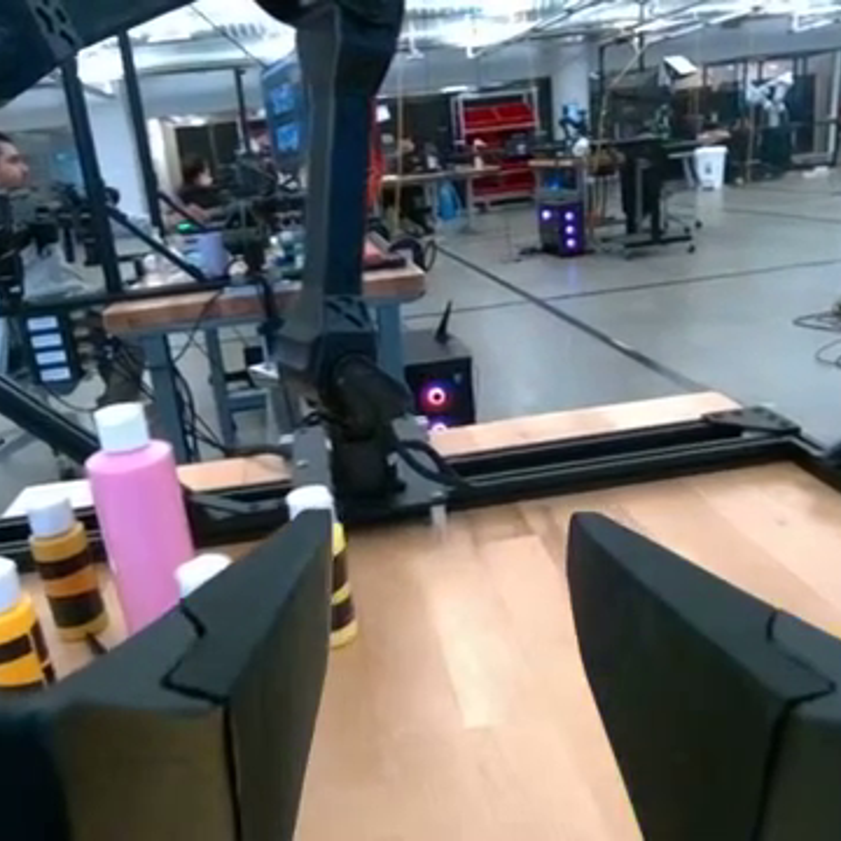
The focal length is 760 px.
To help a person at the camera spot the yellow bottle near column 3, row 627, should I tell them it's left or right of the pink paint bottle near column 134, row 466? left
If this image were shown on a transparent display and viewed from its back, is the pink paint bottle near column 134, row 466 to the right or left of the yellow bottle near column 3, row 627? left
